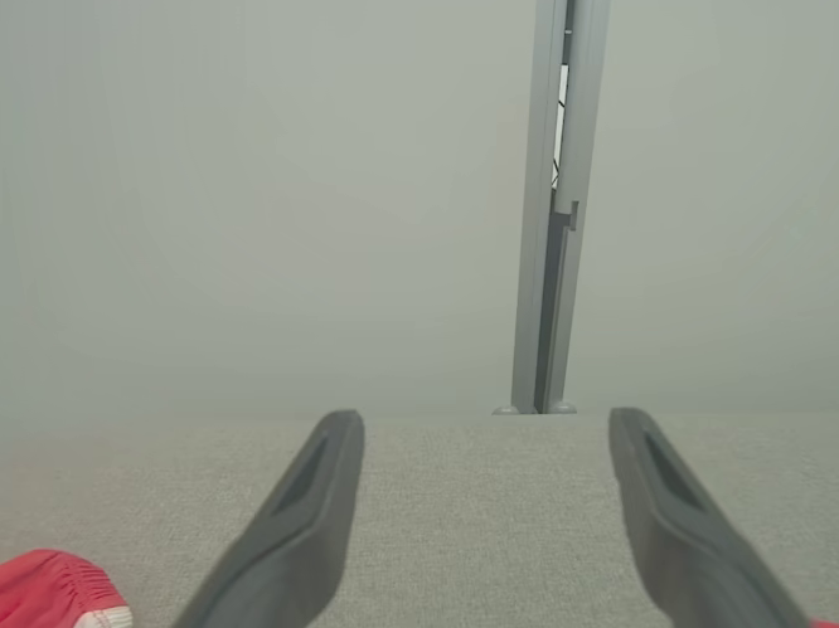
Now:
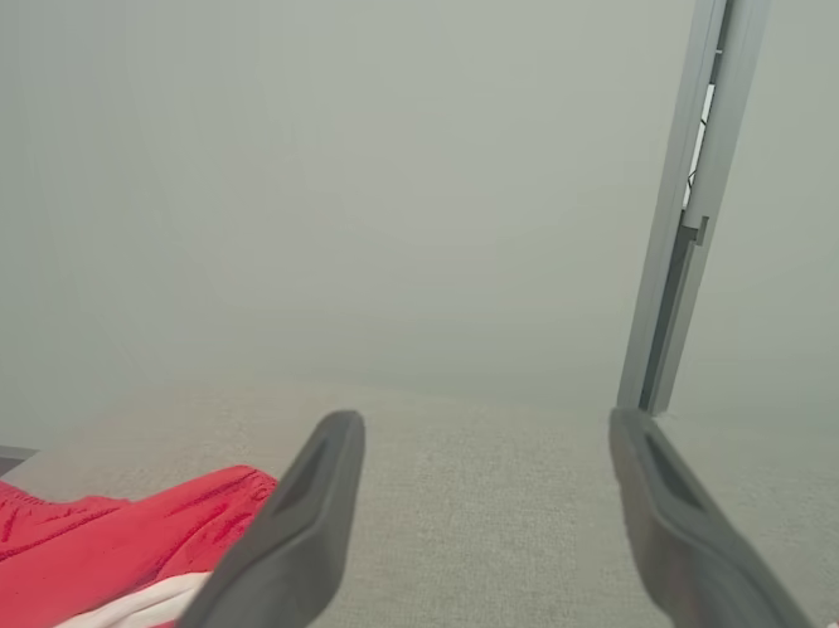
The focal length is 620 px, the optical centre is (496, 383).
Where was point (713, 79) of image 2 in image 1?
[566, 60]
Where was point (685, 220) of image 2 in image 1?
[556, 206]
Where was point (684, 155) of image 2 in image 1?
[546, 139]
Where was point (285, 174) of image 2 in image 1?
[120, 194]
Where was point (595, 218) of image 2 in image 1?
[464, 212]
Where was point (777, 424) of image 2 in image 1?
[672, 400]
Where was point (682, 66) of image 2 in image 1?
[532, 49]
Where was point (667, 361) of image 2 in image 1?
[556, 351]
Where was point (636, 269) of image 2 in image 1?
[513, 261]
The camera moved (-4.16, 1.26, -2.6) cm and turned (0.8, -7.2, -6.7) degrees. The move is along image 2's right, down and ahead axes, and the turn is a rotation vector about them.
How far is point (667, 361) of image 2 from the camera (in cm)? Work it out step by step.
Match in image 1: (556, 351)
Lens distortion: small
Corrected for the turn = (556, 351) rotated by (-0.8, 7.2, 6.7) degrees = (639, 371)
Parallax in x = 639 - 667 = -28 px
Pixels from centre = 639 - 496 = 143 px
Depth = (focal length * move right - pixels from centre * move ahead) / parallax = (620 * (-4.16) - 143 * (-2.6)) / (-28) = (-2579.2 - (-371.8)) / (-28) = -2207.4 / (-28) = 78.8 cm
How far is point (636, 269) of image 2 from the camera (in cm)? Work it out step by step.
Match in image 1: (513, 261)
Lens distortion: small
Corrected for the turn = (513, 261) rotated by (-0.8, 7.2, 6.7) degrees = (605, 276)
Parallax in x = 605 - 636 = -31 px
Pixels from centre = 605 - 496 = 109 px
Depth = (focal length * move right - pixels from centre * move ahead) / parallax = (620 * (-4.16) - 109 * (-2.6)) / (-31) = (-2579.2 - (-283.4)) / (-31) = -2295.8 / (-31) = 74.1 cm
